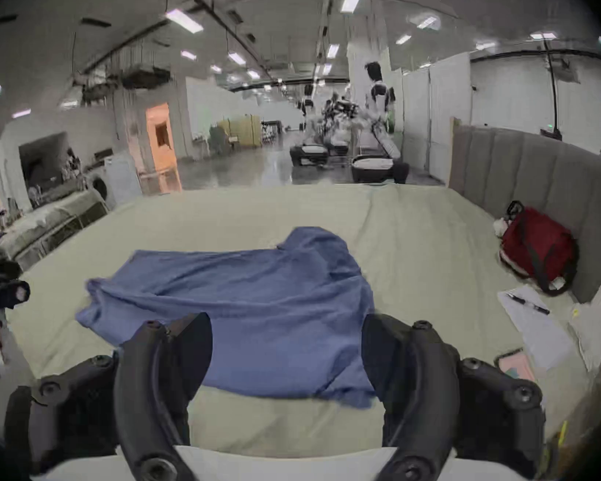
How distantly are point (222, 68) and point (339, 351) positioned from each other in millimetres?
8797

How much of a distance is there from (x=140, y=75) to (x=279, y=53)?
199.58 inches

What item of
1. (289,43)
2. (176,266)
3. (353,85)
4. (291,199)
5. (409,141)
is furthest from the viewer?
(289,43)

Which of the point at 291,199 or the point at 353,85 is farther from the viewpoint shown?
the point at 353,85

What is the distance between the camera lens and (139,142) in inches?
220.49

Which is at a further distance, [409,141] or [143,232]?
[409,141]

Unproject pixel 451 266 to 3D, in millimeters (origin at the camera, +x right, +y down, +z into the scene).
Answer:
(361, 68, 414)

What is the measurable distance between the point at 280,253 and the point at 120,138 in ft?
27.781

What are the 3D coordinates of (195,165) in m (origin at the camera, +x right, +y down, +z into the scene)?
(-3.077, -2.171, 5.343)

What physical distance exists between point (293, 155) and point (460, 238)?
11.605 feet

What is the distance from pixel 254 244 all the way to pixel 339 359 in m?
0.382

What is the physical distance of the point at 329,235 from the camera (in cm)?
47.9

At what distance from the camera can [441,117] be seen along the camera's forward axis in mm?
2150

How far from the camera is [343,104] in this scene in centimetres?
193.4

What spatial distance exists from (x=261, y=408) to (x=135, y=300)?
1.137ft

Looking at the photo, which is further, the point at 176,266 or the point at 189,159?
the point at 189,159

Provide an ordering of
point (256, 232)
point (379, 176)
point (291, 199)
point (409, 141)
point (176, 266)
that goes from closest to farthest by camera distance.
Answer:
point (176, 266), point (256, 232), point (291, 199), point (379, 176), point (409, 141)

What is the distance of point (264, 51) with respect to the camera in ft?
18.517

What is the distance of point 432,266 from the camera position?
42.6 centimetres

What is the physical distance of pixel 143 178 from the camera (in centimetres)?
484.1

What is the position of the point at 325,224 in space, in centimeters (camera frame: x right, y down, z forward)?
(7.7, -4.8, 63.9)

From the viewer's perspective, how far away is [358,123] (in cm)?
321.3

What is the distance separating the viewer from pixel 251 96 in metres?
6.159
